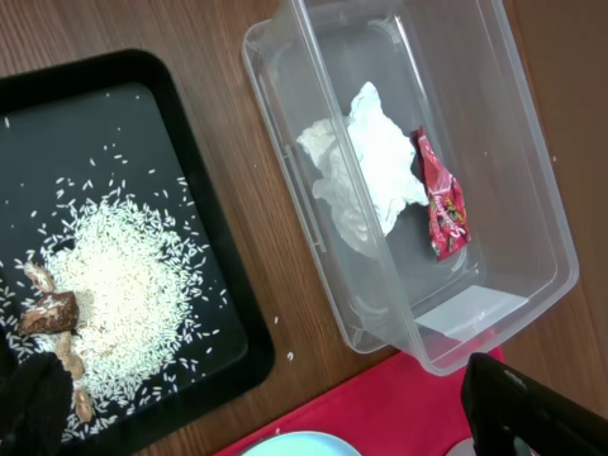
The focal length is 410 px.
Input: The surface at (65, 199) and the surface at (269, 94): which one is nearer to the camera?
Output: the surface at (65, 199)
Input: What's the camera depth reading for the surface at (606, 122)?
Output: ~22.1 inches
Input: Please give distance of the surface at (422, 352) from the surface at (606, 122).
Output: ~17.8 inches
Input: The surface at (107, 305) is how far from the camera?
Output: ~12.2 inches
